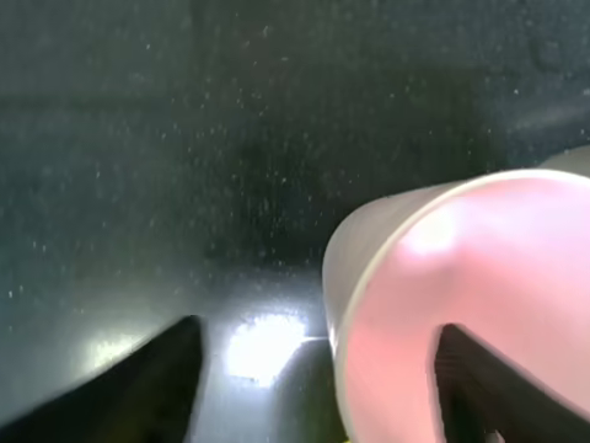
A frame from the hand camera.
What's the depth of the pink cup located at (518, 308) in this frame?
That's 4.7 inches.
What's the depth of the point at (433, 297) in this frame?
That's 5.7 inches.
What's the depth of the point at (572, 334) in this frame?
That's 4.1 inches.
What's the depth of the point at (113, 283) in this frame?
That's 5.7 inches.
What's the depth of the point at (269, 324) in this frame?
That's 6.2 inches.
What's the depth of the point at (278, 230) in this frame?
That's 6.0 inches.
